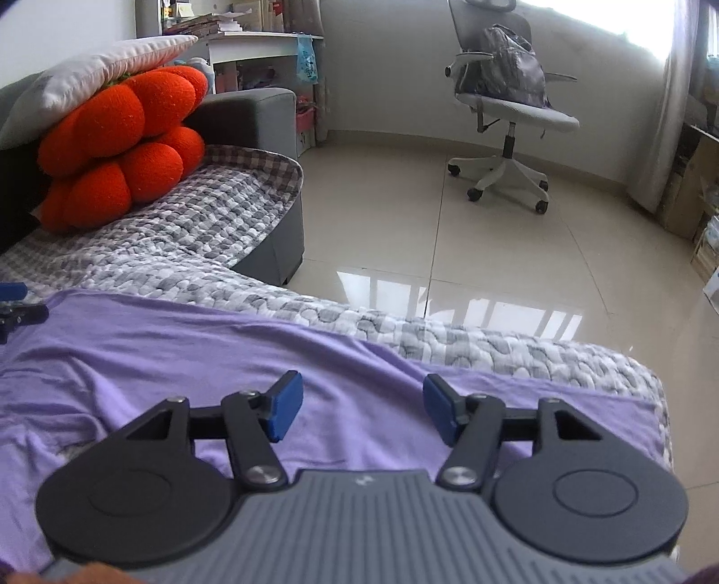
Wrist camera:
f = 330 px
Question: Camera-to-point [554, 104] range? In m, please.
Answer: 1.522

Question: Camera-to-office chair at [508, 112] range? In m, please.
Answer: 1.114

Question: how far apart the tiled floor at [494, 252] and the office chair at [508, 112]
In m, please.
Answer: 0.607

